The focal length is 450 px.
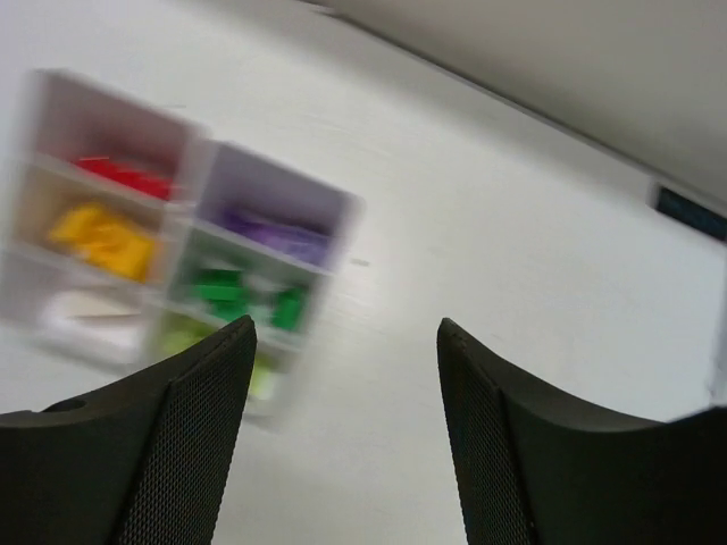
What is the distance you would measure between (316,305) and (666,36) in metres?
0.357

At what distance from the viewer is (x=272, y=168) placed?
27.1 centimetres

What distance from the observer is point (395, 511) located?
371mm

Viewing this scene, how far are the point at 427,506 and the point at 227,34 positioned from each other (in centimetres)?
46.0

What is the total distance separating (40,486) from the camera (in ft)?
0.182

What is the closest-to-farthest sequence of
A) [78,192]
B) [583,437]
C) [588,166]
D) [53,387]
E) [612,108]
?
1. [583,437]
2. [78,192]
3. [53,387]
4. [612,108]
5. [588,166]

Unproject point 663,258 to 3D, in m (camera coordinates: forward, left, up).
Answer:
(0.466, -0.318, 0.022)

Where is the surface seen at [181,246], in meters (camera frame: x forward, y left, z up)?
(0.280, 0.115, 0.020)

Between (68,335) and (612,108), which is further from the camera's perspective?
(612,108)

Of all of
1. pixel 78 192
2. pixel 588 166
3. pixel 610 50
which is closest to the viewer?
pixel 78 192

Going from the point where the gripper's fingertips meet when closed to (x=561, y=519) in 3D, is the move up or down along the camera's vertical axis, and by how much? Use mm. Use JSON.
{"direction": "down", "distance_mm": 18}

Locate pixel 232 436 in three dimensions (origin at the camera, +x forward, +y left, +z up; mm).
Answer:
(126, 38, -45)

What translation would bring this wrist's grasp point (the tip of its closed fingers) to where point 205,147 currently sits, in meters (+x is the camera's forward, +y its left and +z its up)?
(0.107, 0.086, 0.093)

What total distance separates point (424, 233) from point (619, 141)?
0.815 feet

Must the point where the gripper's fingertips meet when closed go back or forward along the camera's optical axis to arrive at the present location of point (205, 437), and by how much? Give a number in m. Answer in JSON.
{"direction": "back", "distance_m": 0.046}

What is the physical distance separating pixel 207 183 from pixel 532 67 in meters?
0.330

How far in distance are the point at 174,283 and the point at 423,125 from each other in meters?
0.278

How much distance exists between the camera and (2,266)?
10.66 inches

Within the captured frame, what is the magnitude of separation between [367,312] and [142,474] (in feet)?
1.056

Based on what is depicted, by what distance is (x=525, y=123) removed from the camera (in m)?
0.458

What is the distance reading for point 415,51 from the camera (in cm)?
45.3

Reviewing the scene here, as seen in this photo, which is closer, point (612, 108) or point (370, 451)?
point (370, 451)

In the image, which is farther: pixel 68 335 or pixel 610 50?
pixel 610 50

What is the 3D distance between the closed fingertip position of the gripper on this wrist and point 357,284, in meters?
0.247

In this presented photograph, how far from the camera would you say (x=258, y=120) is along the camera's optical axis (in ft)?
1.318

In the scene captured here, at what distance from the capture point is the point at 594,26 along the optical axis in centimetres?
36.3

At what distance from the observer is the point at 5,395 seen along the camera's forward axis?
1.077 feet
